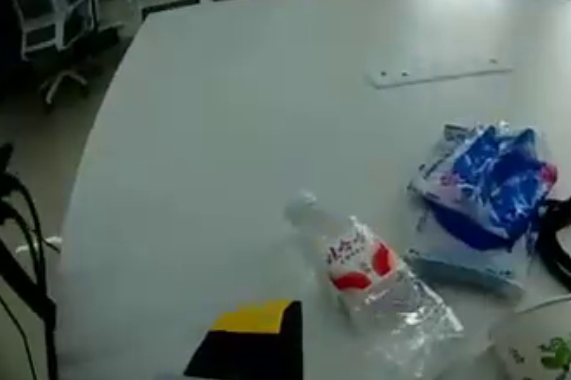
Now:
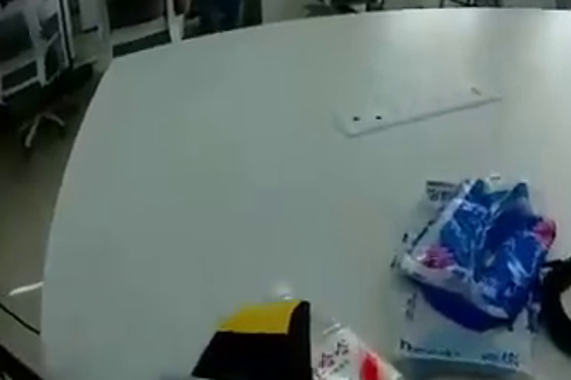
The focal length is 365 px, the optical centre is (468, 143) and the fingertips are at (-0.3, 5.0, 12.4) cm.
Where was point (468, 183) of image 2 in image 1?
[481, 129]
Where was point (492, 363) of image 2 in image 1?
[490, 273]
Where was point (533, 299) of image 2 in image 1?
[532, 229]
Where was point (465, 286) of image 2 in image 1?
[472, 206]
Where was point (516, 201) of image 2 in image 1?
[523, 145]
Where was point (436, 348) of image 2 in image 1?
[442, 258]
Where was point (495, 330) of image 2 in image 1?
[495, 251]
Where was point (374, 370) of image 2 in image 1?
[386, 258]
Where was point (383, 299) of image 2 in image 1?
[397, 214]
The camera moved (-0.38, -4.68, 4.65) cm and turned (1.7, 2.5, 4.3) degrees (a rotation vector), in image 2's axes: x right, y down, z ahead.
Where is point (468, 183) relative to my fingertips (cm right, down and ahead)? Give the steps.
Match in image 1: (481, 129)
Lens distortion: small
Corrected for the turn = (481, 129) rotated by (-1.7, -2.5, -4.3) degrees = (464, 139)
Disparity in y = 139 − 183 = -44 px
Pixels from centre = 139 − 143 = -4 px
Depth = (focal length × move down − pixels from centre × move ahead) ÷ disparity = (365 × (-4.68) − (-4) × 4.65) ÷ (-44) = (-1708.2 − (-18.6)) ÷ (-44) = -1689.6 ÷ (-44) = 38.4 cm
Right of the camera = (x − centre x) × depth ÷ focal length = (468 − 468) × 38.4 ÷ 365 = 0.0 cm
Down from the camera = (y − centre y) × depth ÷ focal length = (183 − 143) × 38.4 ÷ 365 = 4.2 cm
Offset = (right, down, depth) − fingertips = (0.0, 4.2, 38.4) − (-0.3, 5.0, 12.4) = (0.3, -0.8, 26.0) cm
Would the fingertips close on that exact spot? no
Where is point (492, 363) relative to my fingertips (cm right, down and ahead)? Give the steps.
Match in image 1: (490, 273)
Lens distortion: too large to triangulate
Estimated depth ≈ 22.8 cm
Right of the camera ≈ 1.7 cm
Down from the camera ≈ 15.9 cm
Offset = (right, down, depth) − fingertips = (1.7, 15.9, 22.8) − (-0.3, 5.0, 12.4) = (2.0, 10.9, 10.4) cm
Would the fingertips close on that exact spot? no
